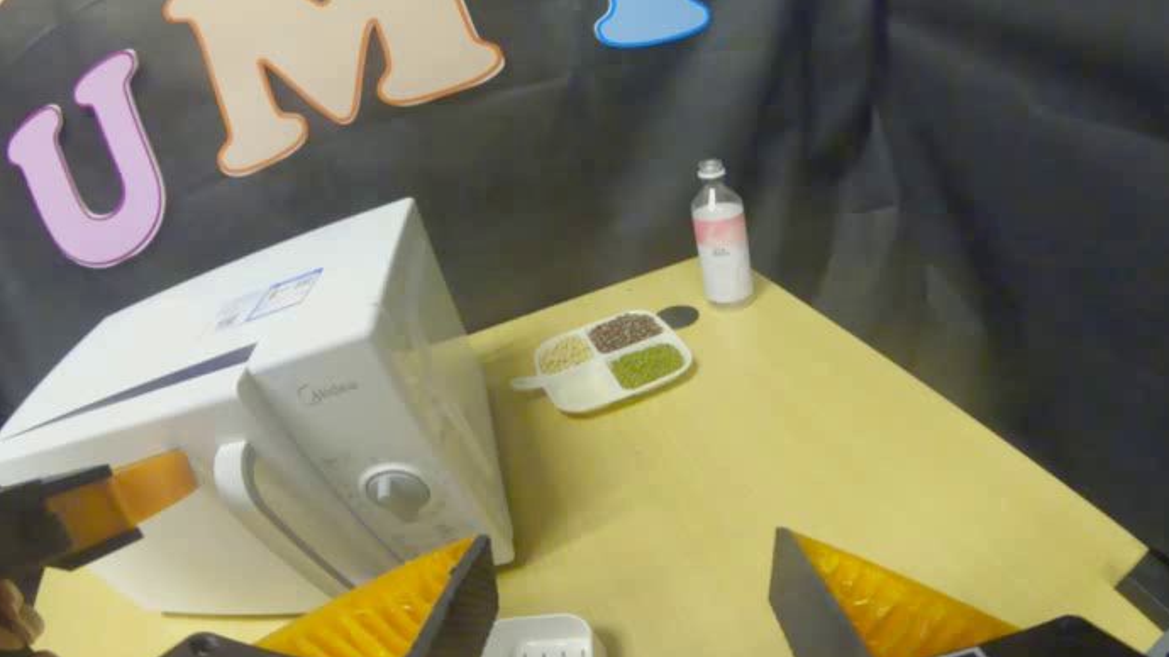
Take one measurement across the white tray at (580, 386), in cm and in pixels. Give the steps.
Actual span ≈ 17.6 cm
Edge pixels: (527, 390), (678, 335)
Span in the image = √((678 − 527)² + (390 − 335)²) = 161 px
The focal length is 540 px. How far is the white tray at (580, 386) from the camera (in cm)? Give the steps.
Depth = focal length × actual span / span in the image = 540 × 17.6 / 161 = 59.0 cm
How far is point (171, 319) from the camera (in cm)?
33.9
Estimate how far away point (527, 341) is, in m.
0.669
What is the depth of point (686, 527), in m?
0.382
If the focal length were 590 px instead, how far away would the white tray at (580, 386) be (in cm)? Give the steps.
Depth = focal length × actual span / span in the image = 590 × 17.6 / 161 = 64.5 cm
